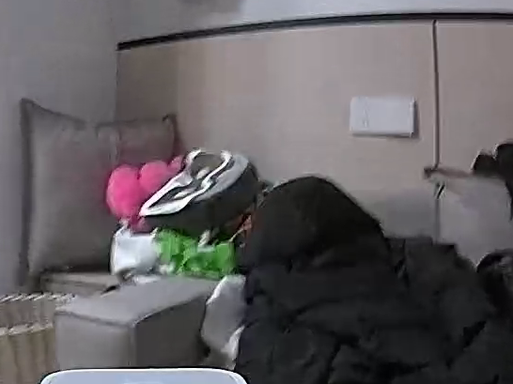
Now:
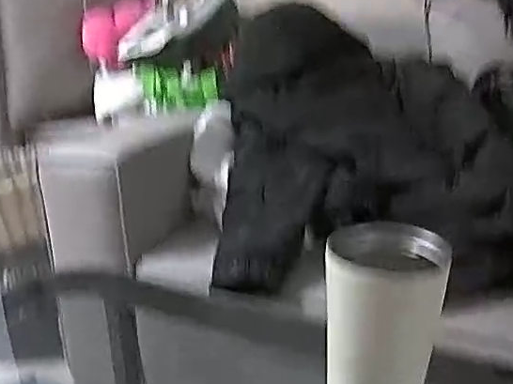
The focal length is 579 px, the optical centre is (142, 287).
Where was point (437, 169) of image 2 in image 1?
[437, 351]
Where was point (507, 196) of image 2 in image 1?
[501, 381]
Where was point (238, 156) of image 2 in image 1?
[249, 327]
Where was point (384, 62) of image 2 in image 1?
[394, 241]
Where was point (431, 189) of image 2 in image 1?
[430, 370]
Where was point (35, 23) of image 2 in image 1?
[64, 170]
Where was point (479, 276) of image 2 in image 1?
out of view
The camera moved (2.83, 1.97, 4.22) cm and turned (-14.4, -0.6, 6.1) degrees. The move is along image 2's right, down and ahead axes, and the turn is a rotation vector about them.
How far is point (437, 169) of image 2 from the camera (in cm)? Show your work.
In image 1: (437, 351)
Lens distortion: too large to triangulate
Depth ≈ 75.8 cm
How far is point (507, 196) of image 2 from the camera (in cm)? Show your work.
In image 1: (501, 381)
Lens distortion: too large to triangulate
Depth ≈ 63.7 cm
